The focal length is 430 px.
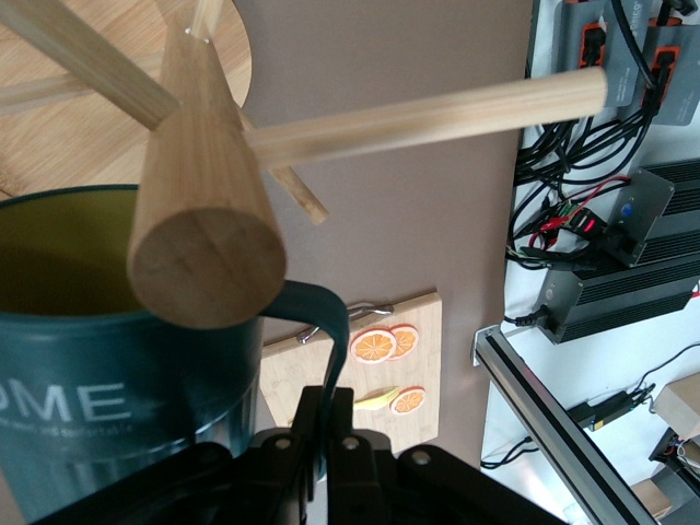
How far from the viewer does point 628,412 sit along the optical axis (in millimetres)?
1013

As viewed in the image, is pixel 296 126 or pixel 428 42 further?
pixel 428 42

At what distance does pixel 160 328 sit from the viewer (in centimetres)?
9.2

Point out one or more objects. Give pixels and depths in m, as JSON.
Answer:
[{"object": "cup", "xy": [100, 416], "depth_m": 0.094}, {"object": "rack", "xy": [202, 219], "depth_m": 0.061}]

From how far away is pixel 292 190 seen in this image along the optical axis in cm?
20.7

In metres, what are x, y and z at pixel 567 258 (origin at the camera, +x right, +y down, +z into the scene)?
(0.263, -0.010, 0.520)

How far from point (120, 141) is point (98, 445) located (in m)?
0.272

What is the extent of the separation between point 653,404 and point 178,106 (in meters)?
1.280

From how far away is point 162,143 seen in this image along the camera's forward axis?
0.082 metres

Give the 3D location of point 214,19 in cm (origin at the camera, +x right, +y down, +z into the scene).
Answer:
(-5.8, -10.4, 17.6)

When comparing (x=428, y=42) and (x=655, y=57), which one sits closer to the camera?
(x=428, y=42)

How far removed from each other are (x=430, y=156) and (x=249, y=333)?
0.335 metres

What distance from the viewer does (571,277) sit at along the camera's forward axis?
21.47 inches

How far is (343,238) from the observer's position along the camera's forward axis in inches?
17.10

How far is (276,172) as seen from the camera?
0.204 meters

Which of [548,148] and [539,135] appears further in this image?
[539,135]

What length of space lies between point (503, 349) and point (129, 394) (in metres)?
0.557

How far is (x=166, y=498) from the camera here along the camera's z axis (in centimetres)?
9.8
